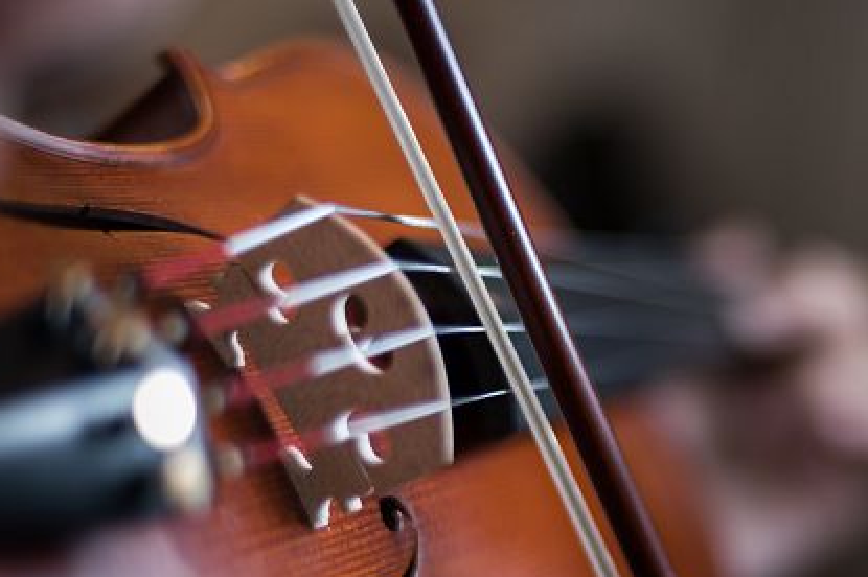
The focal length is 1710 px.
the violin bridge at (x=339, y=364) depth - 23 centimetres.
